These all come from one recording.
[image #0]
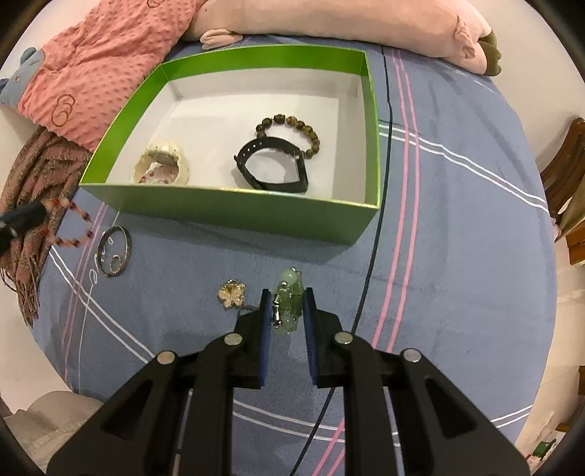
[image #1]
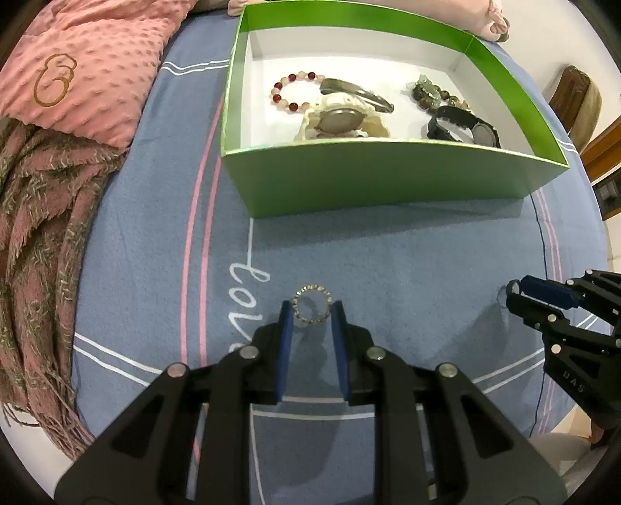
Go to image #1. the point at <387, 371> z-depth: 6.7 cm.
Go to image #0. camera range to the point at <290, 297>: 11.2 cm.
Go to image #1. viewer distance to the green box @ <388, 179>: 12.0 cm.
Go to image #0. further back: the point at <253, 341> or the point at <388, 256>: The point at <388, 256>.
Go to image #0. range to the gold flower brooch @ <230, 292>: 16.8 cm.
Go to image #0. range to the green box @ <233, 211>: 15.6 cm.
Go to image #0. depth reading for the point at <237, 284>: 17.3 cm.
